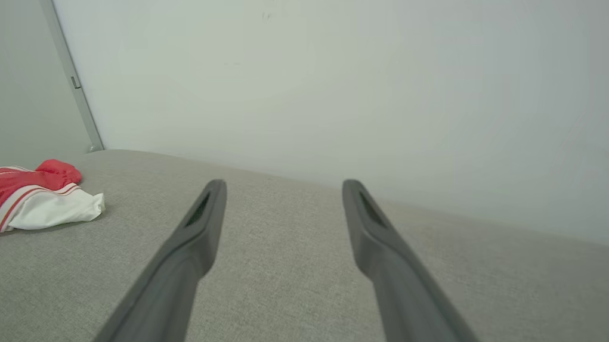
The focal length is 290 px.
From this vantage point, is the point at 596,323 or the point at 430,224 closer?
the point at 596,323

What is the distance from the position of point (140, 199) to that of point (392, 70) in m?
0.46

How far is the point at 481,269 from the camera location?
0.31 m

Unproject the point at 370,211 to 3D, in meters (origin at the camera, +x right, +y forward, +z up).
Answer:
(0.020, 0.093, -0.013)

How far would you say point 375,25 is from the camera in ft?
1.62

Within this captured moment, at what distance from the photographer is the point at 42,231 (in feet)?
1.11

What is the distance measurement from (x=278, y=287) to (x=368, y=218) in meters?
0.22

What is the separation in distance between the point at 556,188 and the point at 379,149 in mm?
294

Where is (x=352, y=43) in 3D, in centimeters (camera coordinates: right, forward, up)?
(8.4, 51.6, 22.5)

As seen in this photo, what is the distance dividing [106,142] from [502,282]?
1.07m

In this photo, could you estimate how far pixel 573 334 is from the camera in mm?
246

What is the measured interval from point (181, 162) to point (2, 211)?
10.72 inches

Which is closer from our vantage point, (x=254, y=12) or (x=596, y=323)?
(x=596, y=323)

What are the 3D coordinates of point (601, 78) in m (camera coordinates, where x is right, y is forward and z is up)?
(0.419, 0.421, 0.131)

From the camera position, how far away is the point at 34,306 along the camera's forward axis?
248 millimetres

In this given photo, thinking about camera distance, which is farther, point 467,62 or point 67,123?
point 67,123

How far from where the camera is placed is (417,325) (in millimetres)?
63

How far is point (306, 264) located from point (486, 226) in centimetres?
24.7

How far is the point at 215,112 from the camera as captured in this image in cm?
68.5

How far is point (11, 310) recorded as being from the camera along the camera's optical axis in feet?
0.80

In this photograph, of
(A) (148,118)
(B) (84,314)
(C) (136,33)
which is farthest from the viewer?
(A) (148,118)

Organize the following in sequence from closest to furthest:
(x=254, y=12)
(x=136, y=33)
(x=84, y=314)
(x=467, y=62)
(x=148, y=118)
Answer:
1. (x=84, y=314)
2. (x=467, y=62)
3. (x=254, y=12)
4. (x=136, y=33)
5. (x=148, y=118)

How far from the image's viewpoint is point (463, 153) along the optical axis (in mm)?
531
